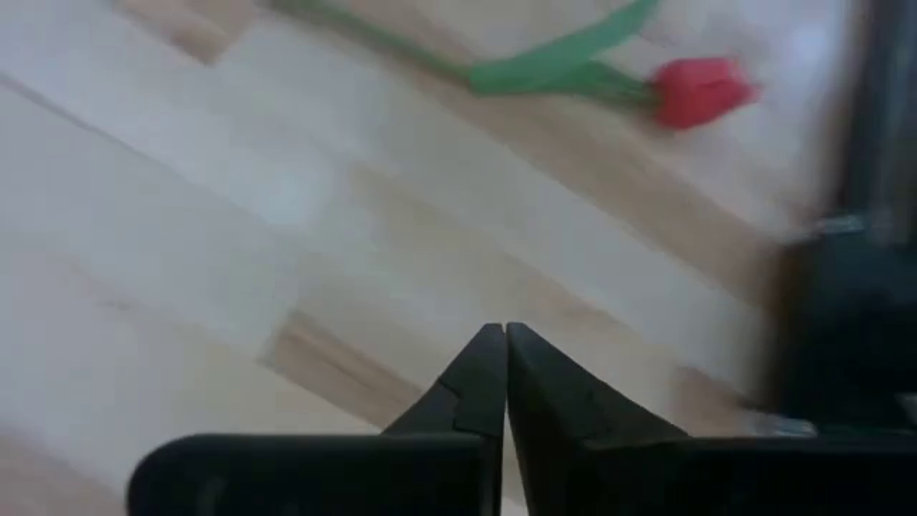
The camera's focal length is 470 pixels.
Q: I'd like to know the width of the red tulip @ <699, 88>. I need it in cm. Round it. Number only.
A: 3
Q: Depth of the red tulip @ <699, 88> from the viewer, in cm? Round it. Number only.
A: 22
